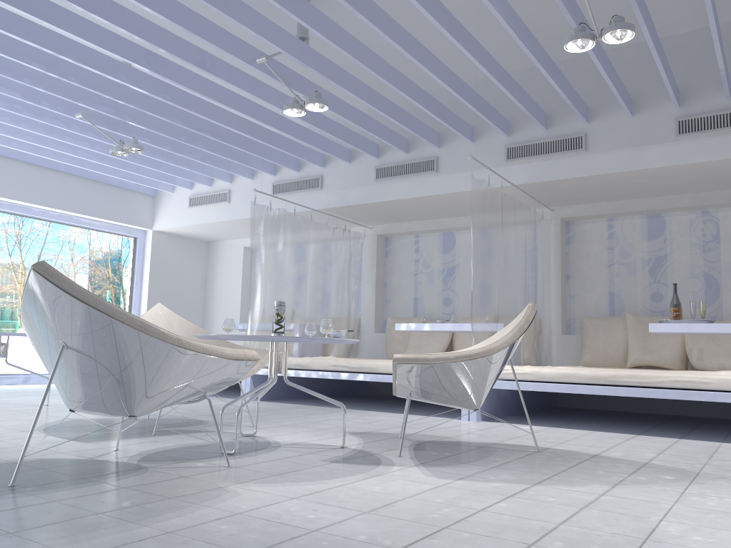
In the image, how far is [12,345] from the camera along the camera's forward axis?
8556 millimetres

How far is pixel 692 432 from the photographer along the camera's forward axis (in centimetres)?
427

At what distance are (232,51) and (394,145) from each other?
2165 mm

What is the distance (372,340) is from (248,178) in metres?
2.40

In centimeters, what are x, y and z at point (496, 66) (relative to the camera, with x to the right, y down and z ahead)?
(95, -151, 459)

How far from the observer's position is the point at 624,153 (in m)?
5.18

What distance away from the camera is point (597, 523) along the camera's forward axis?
1.84 meters

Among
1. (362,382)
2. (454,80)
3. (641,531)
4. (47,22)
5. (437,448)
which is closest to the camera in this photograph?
(641,531)

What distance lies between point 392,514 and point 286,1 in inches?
119

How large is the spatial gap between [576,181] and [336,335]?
128 inches

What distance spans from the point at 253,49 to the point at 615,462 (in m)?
3.51

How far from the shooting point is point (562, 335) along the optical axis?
6.27 meters

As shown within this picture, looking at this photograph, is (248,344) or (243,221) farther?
(243,221)

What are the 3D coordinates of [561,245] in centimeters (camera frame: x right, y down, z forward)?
(198, -29, 641)

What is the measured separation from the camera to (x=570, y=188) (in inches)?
226

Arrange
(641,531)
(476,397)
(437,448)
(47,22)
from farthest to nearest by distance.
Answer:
(47,22)
(437,448)
(476,397)
(641,531)

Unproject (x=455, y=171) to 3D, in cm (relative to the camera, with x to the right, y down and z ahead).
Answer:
(86, -97, 601)

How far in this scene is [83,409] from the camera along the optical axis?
2420 millimetres

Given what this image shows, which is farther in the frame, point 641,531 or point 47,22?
point 47,22

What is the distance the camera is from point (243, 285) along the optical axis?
28.8 feet

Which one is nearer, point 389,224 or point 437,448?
point 437,448

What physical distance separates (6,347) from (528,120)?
466 cm

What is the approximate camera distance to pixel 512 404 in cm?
516
